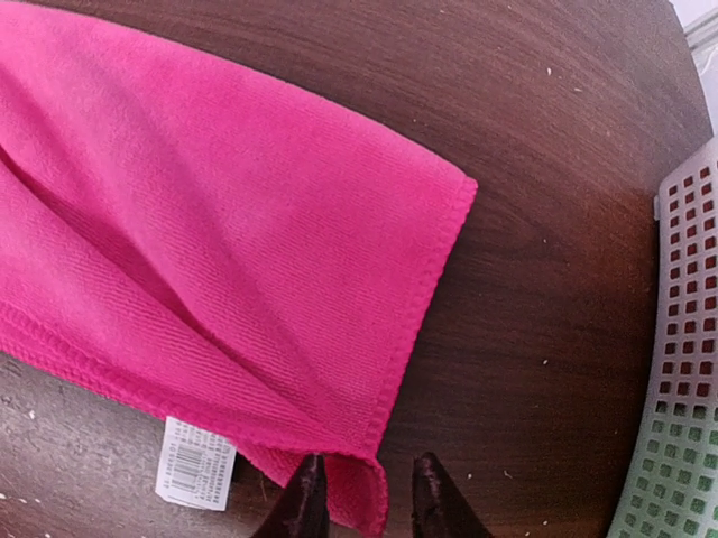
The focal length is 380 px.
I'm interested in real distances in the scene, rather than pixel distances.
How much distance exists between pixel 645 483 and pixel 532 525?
0.066 metres

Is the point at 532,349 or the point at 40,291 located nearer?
the point at 40,291

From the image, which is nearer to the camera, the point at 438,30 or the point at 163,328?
the point at 163,328

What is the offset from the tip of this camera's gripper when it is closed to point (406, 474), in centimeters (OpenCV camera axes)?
(1.4, 2.5, 3.8)

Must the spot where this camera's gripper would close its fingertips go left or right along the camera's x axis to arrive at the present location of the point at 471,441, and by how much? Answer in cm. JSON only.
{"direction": "right", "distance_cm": 4.2}

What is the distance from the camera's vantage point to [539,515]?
0.473 ft

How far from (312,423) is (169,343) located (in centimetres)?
4.6

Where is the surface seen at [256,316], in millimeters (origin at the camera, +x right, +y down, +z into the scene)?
(-32, 15, 110)

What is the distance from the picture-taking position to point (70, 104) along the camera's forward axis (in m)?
0.099

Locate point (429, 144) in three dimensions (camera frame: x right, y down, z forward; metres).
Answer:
(0.027, -0.051, 0.151)

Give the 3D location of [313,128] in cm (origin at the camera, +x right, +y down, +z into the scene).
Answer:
(-1.8, -4.8, 12.5)

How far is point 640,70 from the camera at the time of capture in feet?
0.735

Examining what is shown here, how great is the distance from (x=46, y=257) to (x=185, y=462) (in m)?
0.079

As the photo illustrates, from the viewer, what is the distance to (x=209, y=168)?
0.114 meters

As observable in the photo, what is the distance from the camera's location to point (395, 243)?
0.129m

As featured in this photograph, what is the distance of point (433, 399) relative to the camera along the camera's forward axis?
0.449ft

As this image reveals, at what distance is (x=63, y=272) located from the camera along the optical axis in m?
0.088

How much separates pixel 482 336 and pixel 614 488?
0.139 meters

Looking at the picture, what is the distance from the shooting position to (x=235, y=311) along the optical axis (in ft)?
0.352

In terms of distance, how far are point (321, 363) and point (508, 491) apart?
0.108m

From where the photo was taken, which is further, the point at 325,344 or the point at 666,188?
the point at 666,188

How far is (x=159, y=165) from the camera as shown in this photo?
107 millimetres

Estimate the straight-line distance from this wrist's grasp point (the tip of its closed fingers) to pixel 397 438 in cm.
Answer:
4.1

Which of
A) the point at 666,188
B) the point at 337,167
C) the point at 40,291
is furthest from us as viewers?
the point at 666,188

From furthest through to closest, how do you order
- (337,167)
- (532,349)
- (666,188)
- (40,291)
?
1. (666,188)
2. (532,349)
3. (337,167)
4. (40,291)

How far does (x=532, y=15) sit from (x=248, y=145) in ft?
0.664

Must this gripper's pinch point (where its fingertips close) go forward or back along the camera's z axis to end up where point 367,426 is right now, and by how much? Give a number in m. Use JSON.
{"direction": "forward", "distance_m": 0.022}
